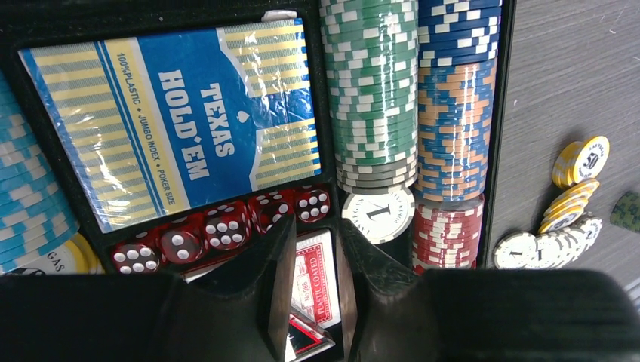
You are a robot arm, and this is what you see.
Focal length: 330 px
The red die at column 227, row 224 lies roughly 1.5 inches from the fingertips.
